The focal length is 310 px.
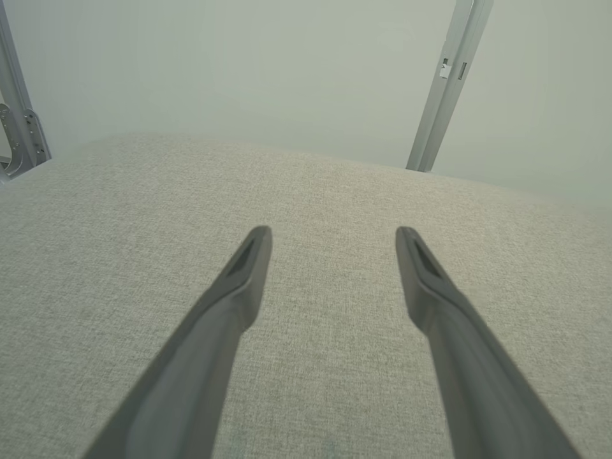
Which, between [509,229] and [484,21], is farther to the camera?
[484,21]

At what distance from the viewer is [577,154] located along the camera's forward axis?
0.69 meters

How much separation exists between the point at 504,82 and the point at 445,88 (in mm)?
121

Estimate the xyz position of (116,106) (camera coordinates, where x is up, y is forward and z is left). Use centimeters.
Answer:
(28.0, 71.6, 42.7)

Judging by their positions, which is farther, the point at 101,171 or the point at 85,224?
the point at 101,171

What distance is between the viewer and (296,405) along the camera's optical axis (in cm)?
17.1

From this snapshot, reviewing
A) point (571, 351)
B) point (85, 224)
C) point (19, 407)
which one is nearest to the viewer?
point (19, 407)

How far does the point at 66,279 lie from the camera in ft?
0.71

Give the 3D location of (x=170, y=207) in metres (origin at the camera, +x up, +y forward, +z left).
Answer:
(0.020, 0.292, 0.122)

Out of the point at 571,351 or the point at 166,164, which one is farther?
the point at 166,164

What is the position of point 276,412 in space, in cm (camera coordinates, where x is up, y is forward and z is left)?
(-9.7, 16.8, 1.5)

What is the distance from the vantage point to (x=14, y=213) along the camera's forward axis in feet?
0.88

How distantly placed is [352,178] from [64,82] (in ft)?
2.32

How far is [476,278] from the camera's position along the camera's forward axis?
0.841ft

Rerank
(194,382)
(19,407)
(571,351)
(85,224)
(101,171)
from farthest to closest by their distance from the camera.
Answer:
1. (101,171)
2. (85,224)
3. (571,351)
4. (19,407)
5. (194,382)

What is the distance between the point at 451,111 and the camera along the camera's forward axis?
2.152 feet

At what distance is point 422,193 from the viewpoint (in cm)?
37.4

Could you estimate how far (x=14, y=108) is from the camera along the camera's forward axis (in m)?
0.71

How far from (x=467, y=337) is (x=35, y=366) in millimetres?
216

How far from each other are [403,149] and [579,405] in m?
0.62

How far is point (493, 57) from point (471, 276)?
552 mm

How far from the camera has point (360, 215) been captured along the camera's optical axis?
0.31m

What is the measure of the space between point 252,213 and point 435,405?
20.8 cm
